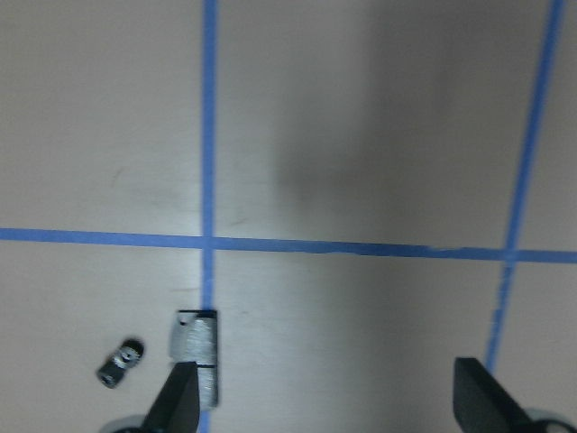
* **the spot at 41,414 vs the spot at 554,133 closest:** spot at 554,133
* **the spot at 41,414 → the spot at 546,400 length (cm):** 47
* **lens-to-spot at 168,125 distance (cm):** 34
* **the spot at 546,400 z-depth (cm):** 38
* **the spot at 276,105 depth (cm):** 33
